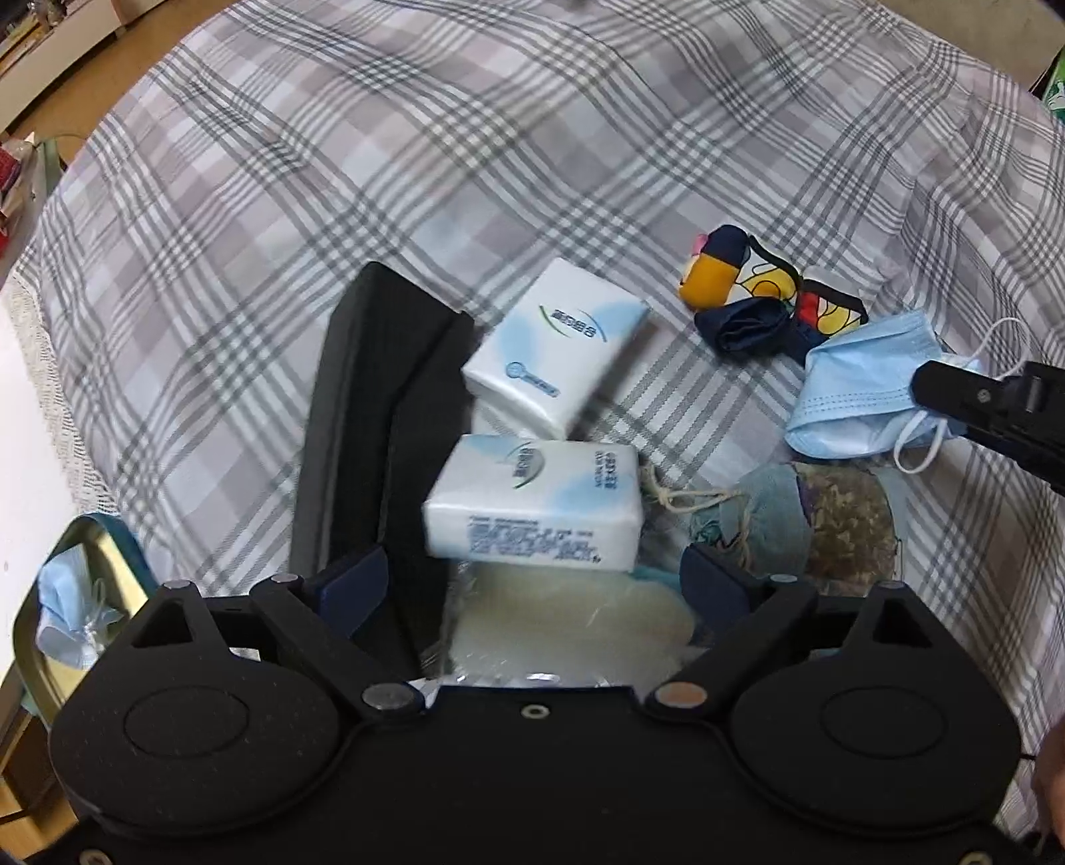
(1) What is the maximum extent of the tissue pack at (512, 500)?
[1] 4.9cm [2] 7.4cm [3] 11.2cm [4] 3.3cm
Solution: 2
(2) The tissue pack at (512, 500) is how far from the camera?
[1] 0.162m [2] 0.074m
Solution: 1
